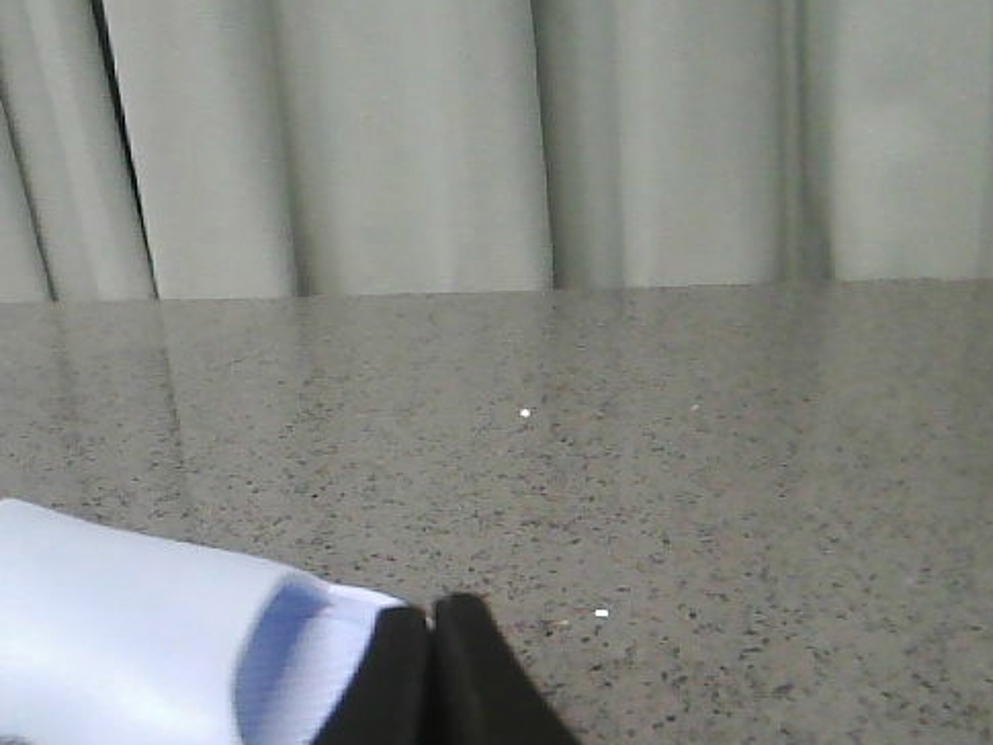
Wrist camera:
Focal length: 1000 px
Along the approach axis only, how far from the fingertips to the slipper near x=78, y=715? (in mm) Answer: 70
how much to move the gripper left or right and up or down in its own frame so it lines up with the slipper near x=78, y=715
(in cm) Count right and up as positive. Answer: (-7.1, -5.9)
